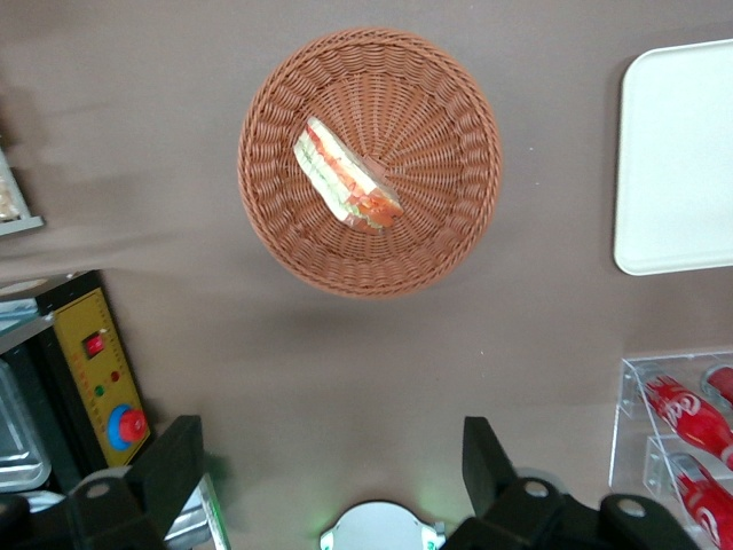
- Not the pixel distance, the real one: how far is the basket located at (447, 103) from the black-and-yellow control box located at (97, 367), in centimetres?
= 53.4
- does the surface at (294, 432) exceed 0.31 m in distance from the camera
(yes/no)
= Yes
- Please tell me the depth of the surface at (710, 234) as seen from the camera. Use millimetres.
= 561
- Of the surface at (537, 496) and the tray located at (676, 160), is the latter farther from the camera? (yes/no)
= Yes
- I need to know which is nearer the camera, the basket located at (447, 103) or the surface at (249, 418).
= basket located at (447, 103)
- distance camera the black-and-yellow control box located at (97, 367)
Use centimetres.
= 55.7
